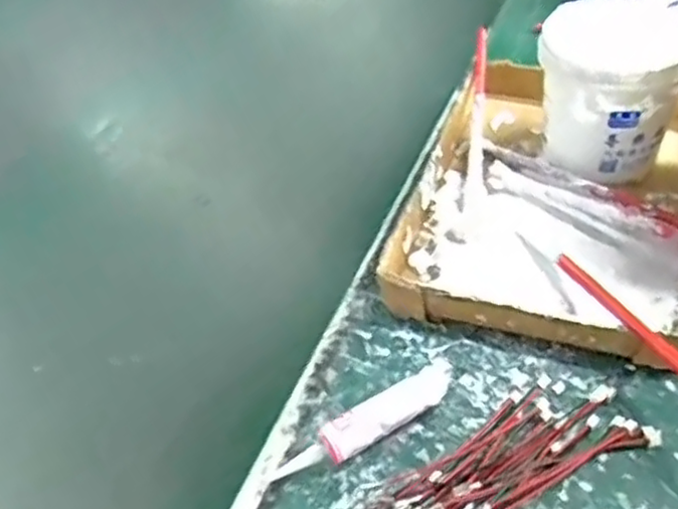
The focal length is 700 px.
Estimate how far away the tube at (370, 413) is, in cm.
46.2
